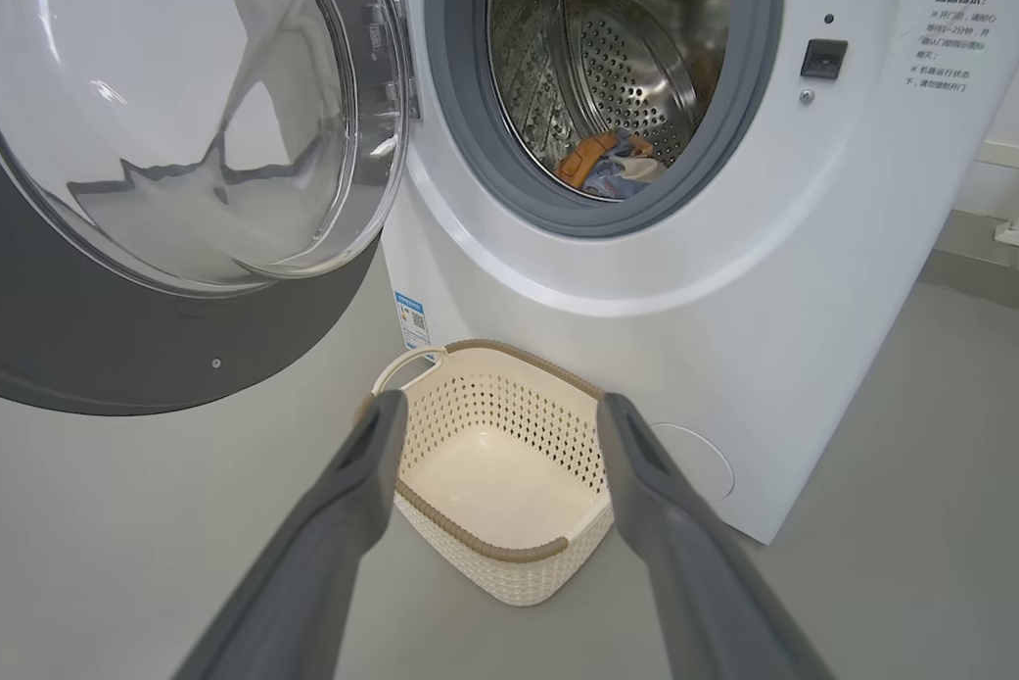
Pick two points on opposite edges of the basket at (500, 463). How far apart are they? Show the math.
True size ≈ 28.5 cm
Edge pixels: (477, 340), (526, 604)
Apparent size = √((526 − 477)² + (604 − 340)²) = 269 px
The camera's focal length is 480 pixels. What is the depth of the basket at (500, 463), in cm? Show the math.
Distance from the camera = focal length × true size ÷ apparent size = 480 × 28.5 ÷ 269 = 50.9 cm
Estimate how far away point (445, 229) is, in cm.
55.7
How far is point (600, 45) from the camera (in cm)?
61.6
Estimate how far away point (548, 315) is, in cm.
51.2
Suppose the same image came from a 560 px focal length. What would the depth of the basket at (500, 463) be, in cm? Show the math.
Distance from the camera = focal length × true size ÷ apparent size = 560 × 28.5 ÷ 269 = 59.3 cm
